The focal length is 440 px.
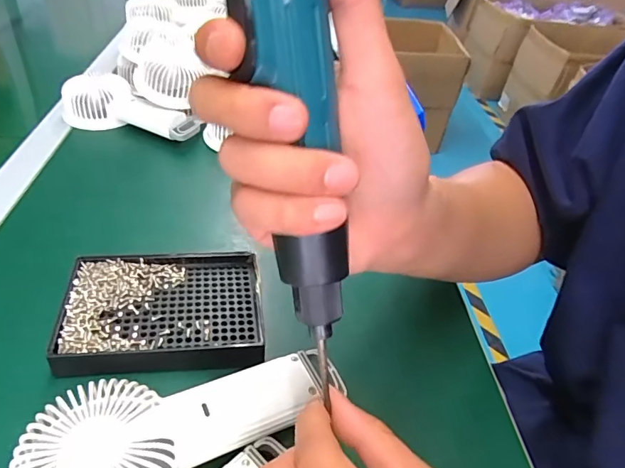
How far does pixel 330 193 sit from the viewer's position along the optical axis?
16.8 centimetres

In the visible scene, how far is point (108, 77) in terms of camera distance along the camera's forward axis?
513 mm

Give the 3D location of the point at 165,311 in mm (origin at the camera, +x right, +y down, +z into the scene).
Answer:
(-105, 55, 304)

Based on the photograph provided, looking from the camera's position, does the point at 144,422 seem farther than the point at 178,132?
No

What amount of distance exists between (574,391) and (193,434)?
0.28 m

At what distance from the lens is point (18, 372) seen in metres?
0.27

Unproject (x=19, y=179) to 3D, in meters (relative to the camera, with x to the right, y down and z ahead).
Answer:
(-0.299, -0.056, 0.418)

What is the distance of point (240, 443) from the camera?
0.784ft

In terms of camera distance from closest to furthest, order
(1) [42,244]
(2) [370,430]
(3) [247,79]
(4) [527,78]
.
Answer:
1. (3) [247,79]
2. (2) [370,430]
3. (1) [42,244]
4. (4) [527,78]

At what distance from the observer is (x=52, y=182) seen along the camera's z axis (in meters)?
0.40

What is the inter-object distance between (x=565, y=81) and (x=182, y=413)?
1.96 metres

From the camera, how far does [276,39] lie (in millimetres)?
163

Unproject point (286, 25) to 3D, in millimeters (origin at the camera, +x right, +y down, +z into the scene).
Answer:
(-10, -78, 164)

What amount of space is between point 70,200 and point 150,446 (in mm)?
265

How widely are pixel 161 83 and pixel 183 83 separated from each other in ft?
0.08

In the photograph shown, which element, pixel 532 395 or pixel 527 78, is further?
pixel 527 78

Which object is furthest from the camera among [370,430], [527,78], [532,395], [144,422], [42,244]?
[527,78]

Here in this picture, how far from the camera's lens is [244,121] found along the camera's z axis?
0.512ft

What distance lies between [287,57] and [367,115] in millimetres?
38

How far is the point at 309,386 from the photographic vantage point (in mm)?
261

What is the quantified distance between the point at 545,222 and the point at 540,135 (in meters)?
0.06

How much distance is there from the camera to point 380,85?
0.17 metres

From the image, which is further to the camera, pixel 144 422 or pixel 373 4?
pixel 144 422
